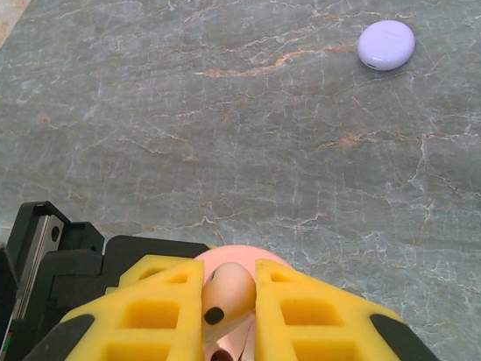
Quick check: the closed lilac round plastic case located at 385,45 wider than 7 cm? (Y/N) N
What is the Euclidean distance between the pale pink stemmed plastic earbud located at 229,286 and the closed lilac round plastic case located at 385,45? 29.9 cm
